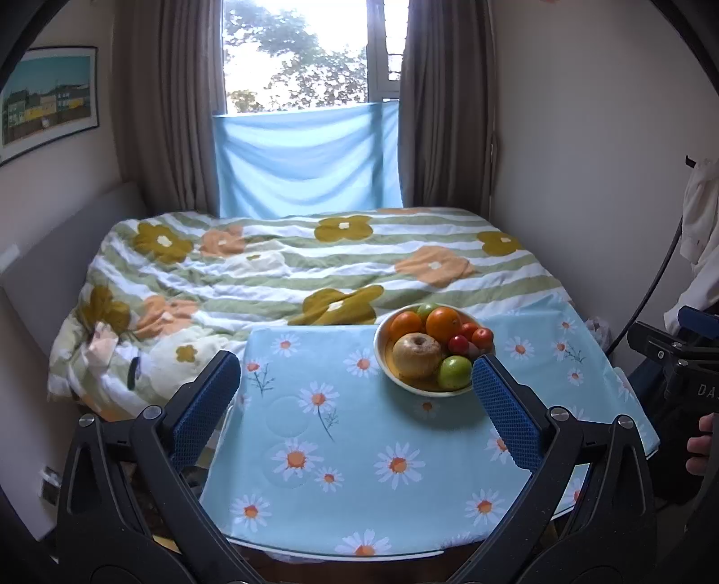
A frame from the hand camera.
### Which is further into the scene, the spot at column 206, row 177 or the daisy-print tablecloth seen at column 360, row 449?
The spot at column 206, row 177.

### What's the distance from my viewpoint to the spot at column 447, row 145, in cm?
Approximately 140.0 cm.

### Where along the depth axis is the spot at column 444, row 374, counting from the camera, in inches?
Approximately 13.9 in.

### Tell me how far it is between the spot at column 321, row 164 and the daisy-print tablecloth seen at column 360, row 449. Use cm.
Approximately 152.0 cm.

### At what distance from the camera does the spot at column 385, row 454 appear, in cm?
Approximately 30.5 cm.

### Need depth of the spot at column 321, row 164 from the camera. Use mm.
Approximately 1534 mm.

